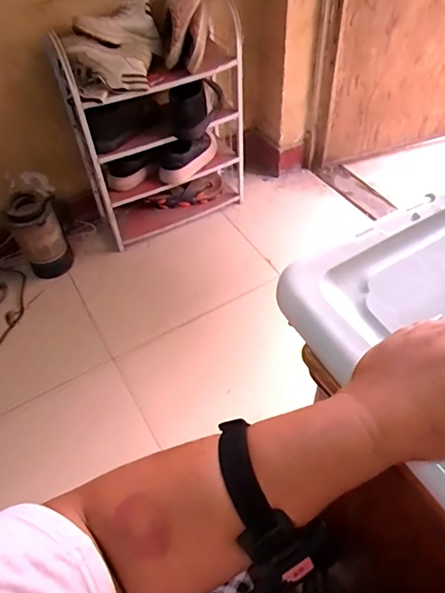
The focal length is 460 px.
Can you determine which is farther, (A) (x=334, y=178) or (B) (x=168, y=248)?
(A) (x=334, y=178)

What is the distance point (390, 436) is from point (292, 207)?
143.4 centimetres

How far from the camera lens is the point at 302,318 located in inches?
16.68

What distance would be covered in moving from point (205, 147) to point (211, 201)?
0.641ft

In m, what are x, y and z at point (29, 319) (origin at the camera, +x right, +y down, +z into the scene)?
(-0.581, 0.068, 1.395)

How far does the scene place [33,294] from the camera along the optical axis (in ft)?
4.66

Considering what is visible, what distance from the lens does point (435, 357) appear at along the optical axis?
12.83 inches

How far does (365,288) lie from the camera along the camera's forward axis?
1.454 feet

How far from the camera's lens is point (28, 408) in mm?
1217

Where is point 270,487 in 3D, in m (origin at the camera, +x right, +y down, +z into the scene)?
(0.031, 0.126, 0.307)

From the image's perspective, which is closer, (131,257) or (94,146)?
(94,146)

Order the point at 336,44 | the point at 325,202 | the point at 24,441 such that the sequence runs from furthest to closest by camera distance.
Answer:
the point at 325,202, the point at 336,44, the point at 24,441

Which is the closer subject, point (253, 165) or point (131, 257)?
point (131, 257)

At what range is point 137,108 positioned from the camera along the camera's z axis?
132.7cm

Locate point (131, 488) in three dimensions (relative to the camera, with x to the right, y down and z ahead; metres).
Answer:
(-0.061, 0.130, 0.316)

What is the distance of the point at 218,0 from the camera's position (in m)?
1.31

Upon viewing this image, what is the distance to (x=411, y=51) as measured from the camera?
62.51 inches

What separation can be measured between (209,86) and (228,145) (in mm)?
243

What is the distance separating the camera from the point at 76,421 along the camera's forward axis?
1.25 meters

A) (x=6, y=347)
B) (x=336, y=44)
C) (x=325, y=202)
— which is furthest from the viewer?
(x=325, y=202)

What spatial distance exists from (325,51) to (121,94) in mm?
721

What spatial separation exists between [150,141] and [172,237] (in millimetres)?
366

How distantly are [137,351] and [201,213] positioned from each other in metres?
0.59
